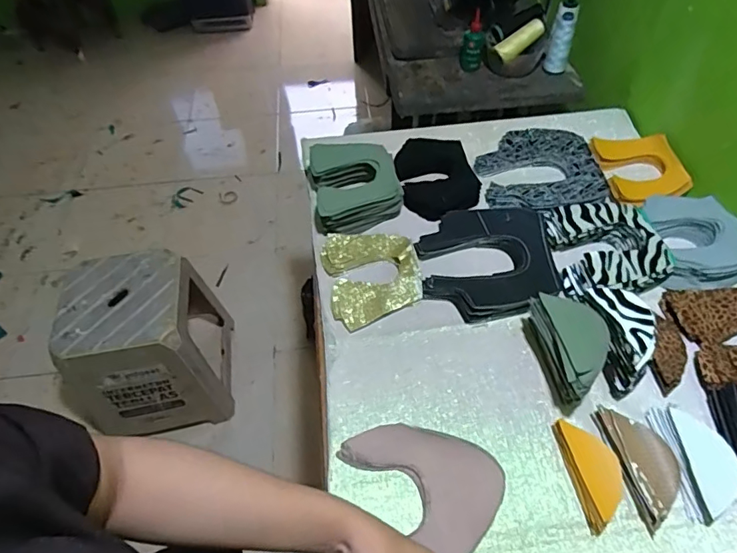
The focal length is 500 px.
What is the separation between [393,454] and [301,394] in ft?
2.816

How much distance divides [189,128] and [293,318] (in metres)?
1.101

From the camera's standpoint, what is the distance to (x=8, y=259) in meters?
1.649

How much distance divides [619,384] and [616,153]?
444mm

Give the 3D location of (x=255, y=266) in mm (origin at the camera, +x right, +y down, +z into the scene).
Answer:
(-387, -33, 1704)

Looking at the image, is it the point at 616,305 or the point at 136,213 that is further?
the point at 136,213

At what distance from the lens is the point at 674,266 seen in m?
0.667

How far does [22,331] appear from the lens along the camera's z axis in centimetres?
149.9

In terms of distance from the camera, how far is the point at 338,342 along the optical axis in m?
0.659

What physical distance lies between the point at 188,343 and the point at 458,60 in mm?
862

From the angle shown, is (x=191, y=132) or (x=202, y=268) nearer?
(x=202, y=268)

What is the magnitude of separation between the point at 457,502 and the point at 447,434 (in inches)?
2.96

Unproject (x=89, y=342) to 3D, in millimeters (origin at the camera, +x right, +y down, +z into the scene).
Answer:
(-588, 140, 1045)

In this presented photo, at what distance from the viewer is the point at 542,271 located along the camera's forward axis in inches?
27.20

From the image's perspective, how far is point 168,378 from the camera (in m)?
1.145

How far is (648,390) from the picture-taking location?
60.2 cm

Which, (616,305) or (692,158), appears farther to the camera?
(692,158)

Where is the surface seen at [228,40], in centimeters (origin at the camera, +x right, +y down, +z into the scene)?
(-71.4, -119.9, 252.0)

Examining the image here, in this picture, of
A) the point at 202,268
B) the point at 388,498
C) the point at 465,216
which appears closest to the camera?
the point at 388,498

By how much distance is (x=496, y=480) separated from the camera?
0.544 metres

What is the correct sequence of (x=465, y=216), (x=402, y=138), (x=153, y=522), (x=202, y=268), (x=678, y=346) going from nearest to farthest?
(x=153, y=522), (x=678, y=346), (x=465, y=216), (x=402, y=138), (x=202, y=268)

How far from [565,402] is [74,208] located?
183.7 cm

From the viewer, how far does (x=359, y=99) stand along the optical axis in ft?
7.402
